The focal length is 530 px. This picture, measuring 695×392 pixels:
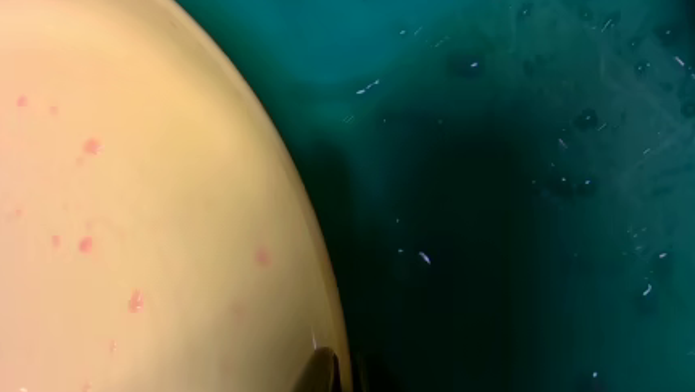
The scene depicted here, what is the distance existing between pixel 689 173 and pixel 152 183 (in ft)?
0.33

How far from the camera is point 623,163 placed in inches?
3.55

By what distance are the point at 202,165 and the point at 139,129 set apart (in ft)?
0.05

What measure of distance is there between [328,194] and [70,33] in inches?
2.60

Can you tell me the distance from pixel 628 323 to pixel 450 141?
4.4 centimetres

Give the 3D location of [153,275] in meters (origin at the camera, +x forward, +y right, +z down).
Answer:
(0.109, -0.040, 0.016)

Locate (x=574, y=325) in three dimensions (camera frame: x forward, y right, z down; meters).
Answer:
(0.093, 0.040, 0.023)

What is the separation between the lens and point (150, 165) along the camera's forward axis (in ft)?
0.35

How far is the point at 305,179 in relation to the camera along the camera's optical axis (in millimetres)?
106

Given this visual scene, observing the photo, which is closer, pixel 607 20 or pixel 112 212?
pixel 607 20

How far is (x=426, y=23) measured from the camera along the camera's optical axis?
98 mm

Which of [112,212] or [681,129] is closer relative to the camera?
[681,129]

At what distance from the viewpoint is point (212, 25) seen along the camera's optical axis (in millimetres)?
110

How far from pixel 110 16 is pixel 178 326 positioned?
0.07 meters

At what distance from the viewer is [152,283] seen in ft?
0.36

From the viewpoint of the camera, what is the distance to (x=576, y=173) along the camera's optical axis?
0.09 m

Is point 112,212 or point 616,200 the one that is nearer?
point 616,200

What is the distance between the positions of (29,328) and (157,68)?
6.7 centimetres

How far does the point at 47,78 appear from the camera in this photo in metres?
0.11

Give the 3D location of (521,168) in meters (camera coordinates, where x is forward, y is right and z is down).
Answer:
(0.095, 0.031, -0.005)

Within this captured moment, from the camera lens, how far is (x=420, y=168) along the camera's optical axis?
0.10 meters
